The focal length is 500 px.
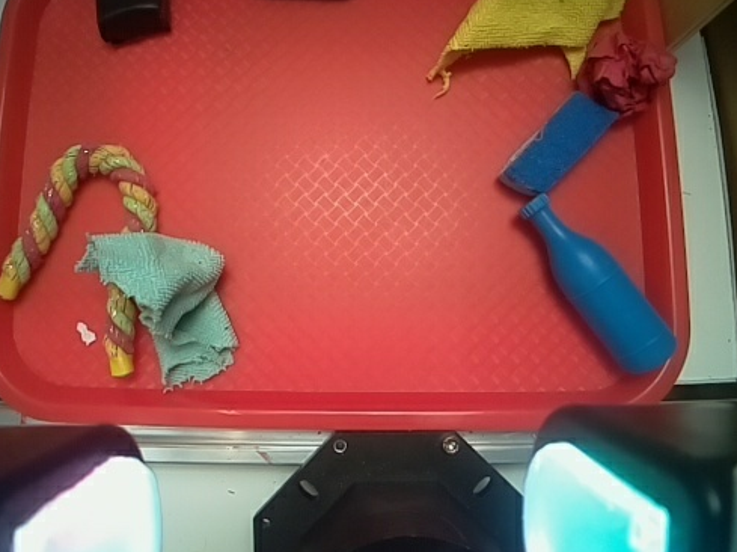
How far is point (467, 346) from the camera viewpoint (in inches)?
11.37

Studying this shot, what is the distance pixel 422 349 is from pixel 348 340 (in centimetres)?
4.2

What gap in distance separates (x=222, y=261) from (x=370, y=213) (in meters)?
0.089

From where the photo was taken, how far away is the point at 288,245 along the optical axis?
28.7 centimetres

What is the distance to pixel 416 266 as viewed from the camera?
0.291 meters

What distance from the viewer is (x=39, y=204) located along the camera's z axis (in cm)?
26.3

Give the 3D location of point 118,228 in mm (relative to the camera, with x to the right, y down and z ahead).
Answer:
(-147, -28, 279)

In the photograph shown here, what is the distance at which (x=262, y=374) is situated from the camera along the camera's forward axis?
0.281 metres

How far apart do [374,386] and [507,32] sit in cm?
21.9

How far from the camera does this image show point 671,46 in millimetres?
301

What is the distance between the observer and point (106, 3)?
0.904 ft

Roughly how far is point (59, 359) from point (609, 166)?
346mm

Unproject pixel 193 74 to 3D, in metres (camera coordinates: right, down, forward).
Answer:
(-0.106, -0.123, 0.293)

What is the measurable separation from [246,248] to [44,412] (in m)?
0.147

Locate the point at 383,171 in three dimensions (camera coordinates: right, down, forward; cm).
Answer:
(0.9, -6.2, 29.5)

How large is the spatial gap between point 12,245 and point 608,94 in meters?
0.360

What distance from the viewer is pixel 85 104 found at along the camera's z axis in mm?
287

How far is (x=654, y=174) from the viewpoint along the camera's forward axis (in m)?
0.296
